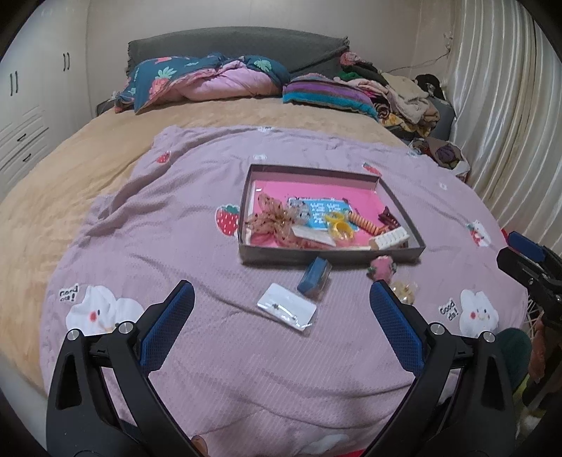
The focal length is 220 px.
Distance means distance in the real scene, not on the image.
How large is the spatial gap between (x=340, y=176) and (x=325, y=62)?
186.3 centimetres

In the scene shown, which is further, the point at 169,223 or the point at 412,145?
the point at 412,145

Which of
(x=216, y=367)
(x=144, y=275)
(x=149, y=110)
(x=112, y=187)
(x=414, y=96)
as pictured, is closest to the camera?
(x=216, y=367)

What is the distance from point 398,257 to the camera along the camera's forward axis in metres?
0.307

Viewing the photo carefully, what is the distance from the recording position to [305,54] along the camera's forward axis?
1.560m

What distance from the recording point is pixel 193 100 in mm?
1065

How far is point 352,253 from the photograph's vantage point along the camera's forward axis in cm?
28.9

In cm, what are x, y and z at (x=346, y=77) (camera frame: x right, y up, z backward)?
(59.0, 131.6, -155.2)

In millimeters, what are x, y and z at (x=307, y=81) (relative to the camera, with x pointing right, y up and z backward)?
(166, 872, -1107)

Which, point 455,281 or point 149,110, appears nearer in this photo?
point 455,281

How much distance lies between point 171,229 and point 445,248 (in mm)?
525

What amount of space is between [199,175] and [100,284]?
0.294m

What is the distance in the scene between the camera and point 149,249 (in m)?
0.290

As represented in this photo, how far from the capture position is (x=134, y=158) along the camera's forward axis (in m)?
0.512

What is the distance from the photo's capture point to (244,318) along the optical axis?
0.237 metres

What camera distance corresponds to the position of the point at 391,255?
0.299 meters

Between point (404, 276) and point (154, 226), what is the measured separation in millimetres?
425
